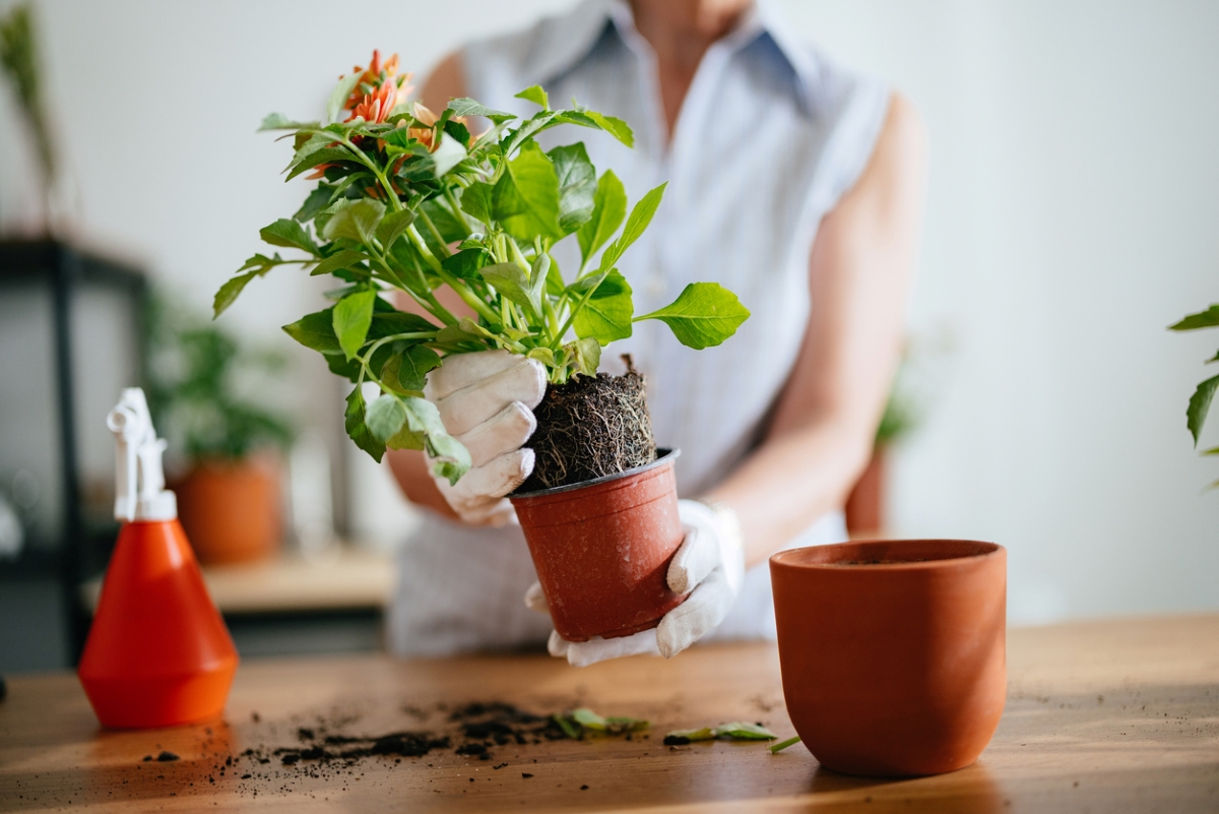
(1) Can you see whether the white gardening glove at (687, 574) or the spray bottle nozzle at (139, 462) is farther from the camera?
Solution: The spray bottle nozzle.
(2) Report the longest visible dimension of the orange spray bottle at (151, 600).
Solution: Approx. 9.2in.
(3) From the image, estimate how long the soil clump at (590, 429) really is.
Solution: Approx. 3.8in.
